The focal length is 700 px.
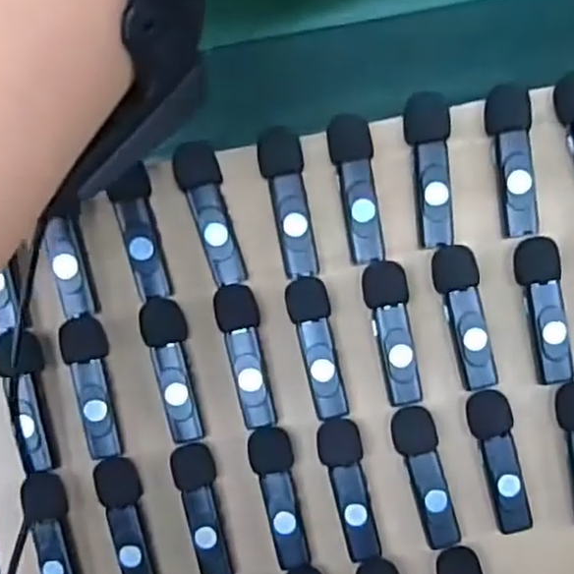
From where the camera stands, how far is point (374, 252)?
0.32 metres

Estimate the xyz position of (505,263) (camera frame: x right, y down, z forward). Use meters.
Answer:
(0.099, -0.009, 0.318)

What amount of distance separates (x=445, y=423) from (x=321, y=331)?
71mm

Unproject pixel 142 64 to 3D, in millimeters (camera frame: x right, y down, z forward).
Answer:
(-41, -61, 213)

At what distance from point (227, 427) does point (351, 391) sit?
6.1 centimetres

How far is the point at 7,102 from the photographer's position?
171 millimetres

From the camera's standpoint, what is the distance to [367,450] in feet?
1.04

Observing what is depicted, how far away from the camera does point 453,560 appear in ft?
0.98

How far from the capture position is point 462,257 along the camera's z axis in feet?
1.02

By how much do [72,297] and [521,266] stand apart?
202 millimetres

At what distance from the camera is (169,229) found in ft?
1.11

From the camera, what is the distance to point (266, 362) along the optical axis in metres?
0.32

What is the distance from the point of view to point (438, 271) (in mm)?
311

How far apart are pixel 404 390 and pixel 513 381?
0.05m

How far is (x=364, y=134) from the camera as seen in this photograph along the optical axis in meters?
0.32

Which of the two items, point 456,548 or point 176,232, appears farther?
point 176,232

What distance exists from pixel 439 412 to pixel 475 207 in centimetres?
9.4

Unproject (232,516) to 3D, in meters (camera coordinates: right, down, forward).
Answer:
(-0.026, 0.108, 0.317)

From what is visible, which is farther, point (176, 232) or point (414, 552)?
point (176, 232)

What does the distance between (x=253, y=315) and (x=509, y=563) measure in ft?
0.54
